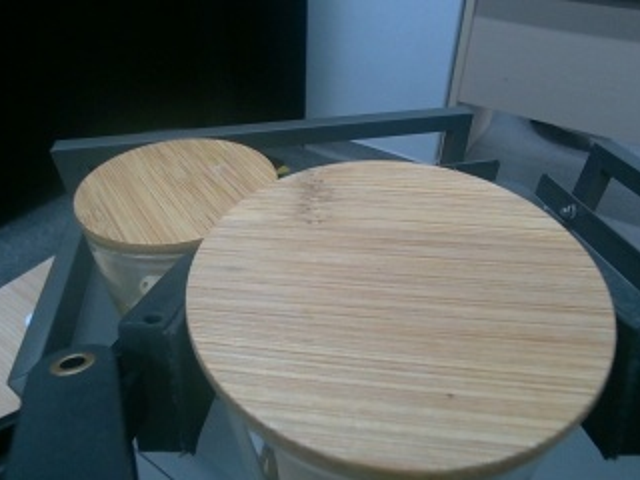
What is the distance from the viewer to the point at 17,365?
148 mm

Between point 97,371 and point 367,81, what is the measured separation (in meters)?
1.513

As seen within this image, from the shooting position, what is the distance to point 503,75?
4.329 ft

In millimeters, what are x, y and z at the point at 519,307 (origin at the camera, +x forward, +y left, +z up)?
(67, -31, -10)

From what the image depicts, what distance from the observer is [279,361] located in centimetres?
6.1

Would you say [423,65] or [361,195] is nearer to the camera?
[361,195]

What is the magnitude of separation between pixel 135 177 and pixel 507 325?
11.6cm

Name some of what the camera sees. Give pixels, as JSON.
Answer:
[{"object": "glass jar", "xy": [401, 323]}]

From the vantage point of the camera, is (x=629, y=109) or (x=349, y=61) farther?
(x=349, y=61)

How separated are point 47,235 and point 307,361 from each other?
5.397ft

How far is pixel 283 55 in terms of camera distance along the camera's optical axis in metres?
1.424

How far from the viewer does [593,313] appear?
6.5cm

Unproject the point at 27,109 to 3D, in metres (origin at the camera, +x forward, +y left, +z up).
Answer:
(1.354, 0.888, 0.398)

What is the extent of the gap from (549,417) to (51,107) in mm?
1672

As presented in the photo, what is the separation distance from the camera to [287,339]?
64mm

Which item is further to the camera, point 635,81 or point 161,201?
point 635,81

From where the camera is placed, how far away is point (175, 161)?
14.3 cm

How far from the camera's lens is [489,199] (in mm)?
87
